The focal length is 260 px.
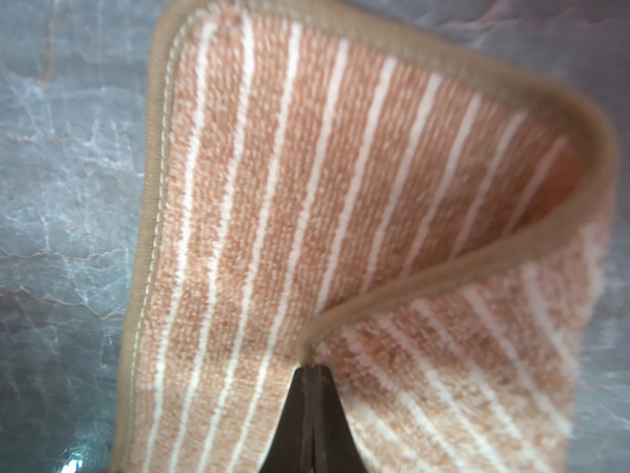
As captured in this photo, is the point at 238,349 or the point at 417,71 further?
the point at 238,349

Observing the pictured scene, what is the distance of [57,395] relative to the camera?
4.78 inches

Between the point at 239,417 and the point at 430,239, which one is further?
the point at 239,417

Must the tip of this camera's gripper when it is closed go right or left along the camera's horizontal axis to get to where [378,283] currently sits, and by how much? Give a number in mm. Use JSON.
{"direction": "right", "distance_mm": 24}

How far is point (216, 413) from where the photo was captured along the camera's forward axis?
11.3 cm

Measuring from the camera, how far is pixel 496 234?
0.291ft

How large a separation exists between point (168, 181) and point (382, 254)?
0.250 feet

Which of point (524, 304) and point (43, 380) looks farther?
point (43, 380)

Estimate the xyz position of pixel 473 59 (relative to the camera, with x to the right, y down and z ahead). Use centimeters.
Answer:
(4.5, -4.7, 7.6)

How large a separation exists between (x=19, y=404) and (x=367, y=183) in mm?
187

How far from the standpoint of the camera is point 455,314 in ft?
0.310

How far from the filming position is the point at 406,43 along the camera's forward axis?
0.075 m

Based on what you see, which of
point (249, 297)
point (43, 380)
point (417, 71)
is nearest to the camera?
point (417, 71)

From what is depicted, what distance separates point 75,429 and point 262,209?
5.61 inches

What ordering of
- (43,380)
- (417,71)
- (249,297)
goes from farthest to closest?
(43,380)
(249,297)
(417,71)

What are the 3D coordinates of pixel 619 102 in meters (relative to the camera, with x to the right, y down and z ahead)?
(0.090, -0.037, 0.080)

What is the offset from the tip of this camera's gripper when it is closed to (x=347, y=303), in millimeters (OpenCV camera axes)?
(13, -27, 1)

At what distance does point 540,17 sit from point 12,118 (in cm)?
16.8

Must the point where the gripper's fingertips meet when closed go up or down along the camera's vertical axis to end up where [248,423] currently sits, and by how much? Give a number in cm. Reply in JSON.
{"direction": "down", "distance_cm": 2.5}

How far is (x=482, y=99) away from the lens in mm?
78

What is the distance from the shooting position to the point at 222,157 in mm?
85

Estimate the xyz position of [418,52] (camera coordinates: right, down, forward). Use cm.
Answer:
(2.9, -4.9, 7.5)

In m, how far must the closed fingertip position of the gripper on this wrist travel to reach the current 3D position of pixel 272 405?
0.027

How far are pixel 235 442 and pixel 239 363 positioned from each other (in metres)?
0.040

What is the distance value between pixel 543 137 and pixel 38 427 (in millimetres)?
239

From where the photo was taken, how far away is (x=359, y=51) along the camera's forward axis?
0.076 meters

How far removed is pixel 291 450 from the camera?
0.201ft
